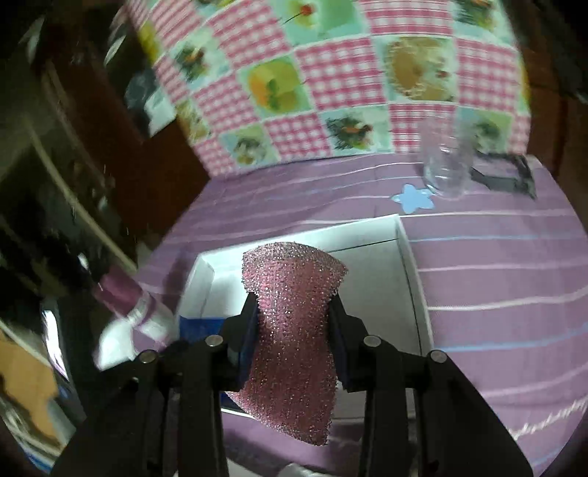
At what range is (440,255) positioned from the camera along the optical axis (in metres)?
0.209

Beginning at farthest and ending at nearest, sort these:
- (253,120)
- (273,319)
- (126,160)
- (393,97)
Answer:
(126,160) > (253,120) > (393,97) > (273,319)

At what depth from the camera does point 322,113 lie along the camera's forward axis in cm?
35.5

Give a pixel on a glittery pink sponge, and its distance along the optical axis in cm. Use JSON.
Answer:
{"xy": [292, 312], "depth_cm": 10.1}

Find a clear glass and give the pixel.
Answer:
[447, 165]

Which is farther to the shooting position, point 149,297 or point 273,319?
point 149,297

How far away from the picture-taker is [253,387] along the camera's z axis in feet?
0.297

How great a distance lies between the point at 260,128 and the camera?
1.398 ft

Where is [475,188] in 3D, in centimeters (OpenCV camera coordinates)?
(26.8, -7.8, 24.1)

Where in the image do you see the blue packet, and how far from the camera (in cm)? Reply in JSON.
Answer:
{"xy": [200, 325], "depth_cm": 24.5}

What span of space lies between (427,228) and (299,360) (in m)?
0.230

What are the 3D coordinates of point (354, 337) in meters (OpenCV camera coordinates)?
(0.025, 0.038, 0.081)

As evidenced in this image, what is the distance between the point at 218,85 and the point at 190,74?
2.82 inches

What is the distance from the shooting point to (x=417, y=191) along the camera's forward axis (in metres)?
0.287

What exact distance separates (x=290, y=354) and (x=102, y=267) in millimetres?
261

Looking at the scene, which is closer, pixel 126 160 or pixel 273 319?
pixel 273 319

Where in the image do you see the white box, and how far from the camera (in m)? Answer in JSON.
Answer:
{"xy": [412, 264], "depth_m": 0.182}

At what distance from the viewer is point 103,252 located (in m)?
2.159

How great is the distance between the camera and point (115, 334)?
0.303m

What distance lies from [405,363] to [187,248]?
440 mm

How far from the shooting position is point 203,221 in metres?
0.475
